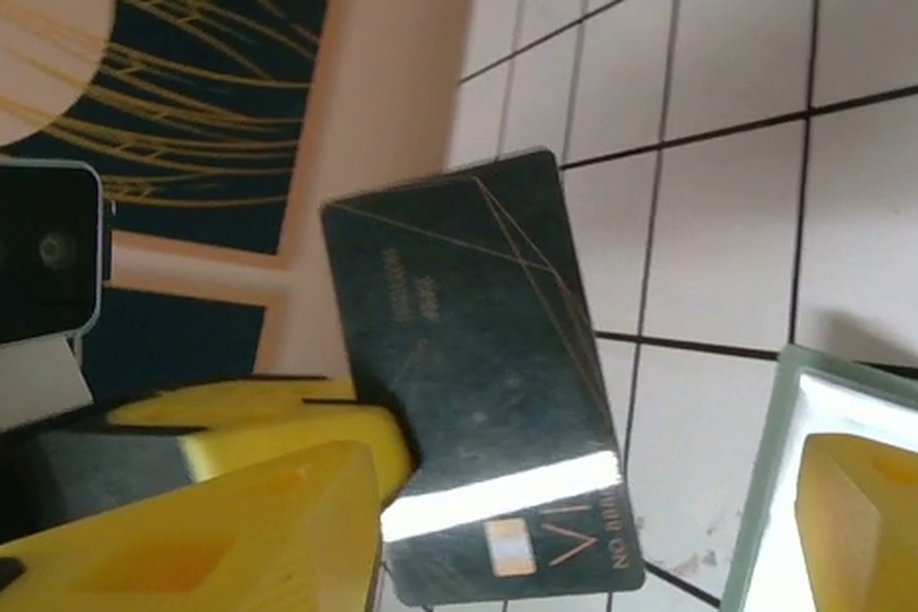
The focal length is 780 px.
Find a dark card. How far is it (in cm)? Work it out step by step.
Location: (459, 291)
Opposite edges: (433, 180), (522, 596)
Size in the image = sqrt((522 - 433)^2 + (596 - 180)^2) = 425 px
Actual size: about 8.4 cm
Depth = focal length * actual size / size in the image = 780 * 8.4 / 425 = 15.4 cm
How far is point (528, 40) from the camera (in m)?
0.575
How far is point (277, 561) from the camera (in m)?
0.066
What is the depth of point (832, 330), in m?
0.287
